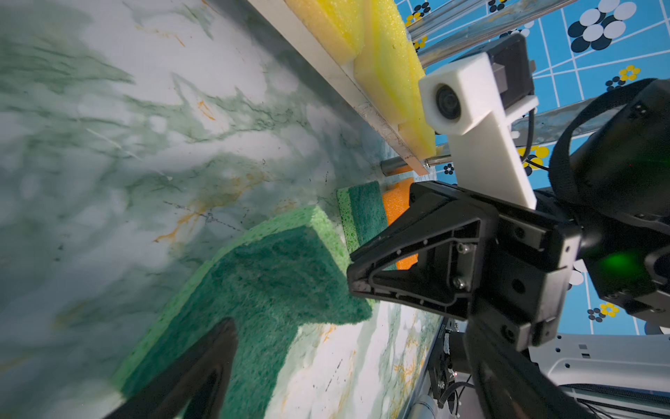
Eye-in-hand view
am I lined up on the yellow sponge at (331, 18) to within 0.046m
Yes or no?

no

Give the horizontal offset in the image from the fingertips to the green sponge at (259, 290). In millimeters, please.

Roughly 49mm left for the green sponge at (259, 290).

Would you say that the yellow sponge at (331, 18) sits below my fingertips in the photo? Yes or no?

No.

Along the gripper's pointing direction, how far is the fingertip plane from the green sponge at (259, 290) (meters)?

Close to 0.034m.

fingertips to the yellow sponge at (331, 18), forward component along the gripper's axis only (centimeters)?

9.6cm forward.

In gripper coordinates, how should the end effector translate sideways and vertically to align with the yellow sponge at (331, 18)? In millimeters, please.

The gripper should go 8mm left and 111mm up.

